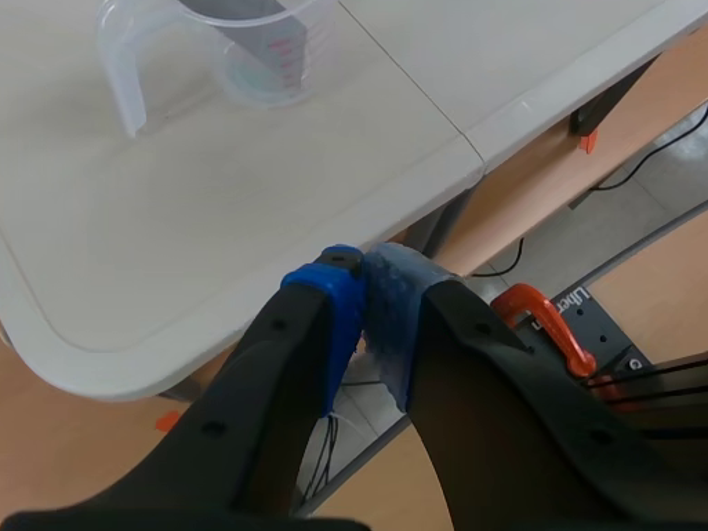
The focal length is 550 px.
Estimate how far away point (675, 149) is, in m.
1.454
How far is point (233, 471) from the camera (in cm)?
6.3
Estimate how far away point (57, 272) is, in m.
0.299
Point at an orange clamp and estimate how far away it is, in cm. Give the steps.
Pixel: (545, 324)
Endpoints: (506, 289), (591, 374)
Size in pixels = sqrt((591 - 506)^2 + (374 - 289)^2) = 120 px
True size ≈ 10.6 cm
Distance from the camera = focal length * true size / size in pixels = 550 * 10.6 / 120 = 48.6 cm
